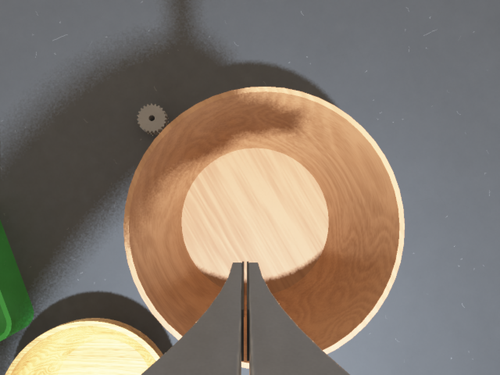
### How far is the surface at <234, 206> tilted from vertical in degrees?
about 90 degrees

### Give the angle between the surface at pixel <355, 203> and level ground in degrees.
about 80 degrees

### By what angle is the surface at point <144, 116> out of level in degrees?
about 0 degrees

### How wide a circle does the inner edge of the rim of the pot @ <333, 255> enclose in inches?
about 7.4 in

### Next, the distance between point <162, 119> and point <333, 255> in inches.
about 8.3 in

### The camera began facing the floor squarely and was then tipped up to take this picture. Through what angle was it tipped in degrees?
about 4 degrees

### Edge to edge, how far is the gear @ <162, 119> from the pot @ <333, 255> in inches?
about 1.9 in

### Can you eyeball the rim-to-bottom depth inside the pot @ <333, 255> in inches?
about 5.3 in

